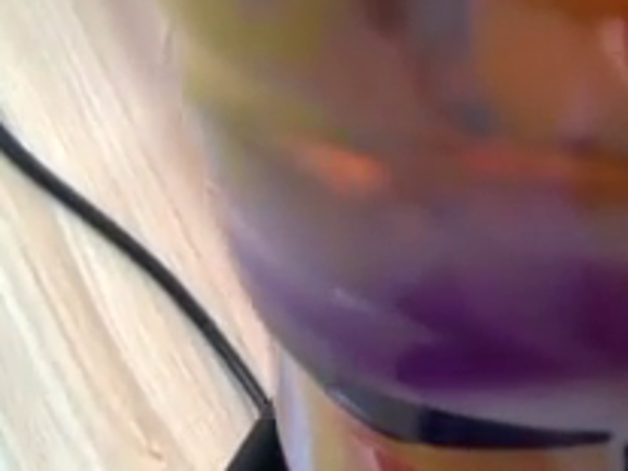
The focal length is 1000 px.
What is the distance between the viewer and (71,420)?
0.932 ft

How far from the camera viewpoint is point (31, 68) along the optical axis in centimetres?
36.3

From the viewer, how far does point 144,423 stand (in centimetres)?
30.7

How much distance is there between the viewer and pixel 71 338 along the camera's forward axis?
30.4cm
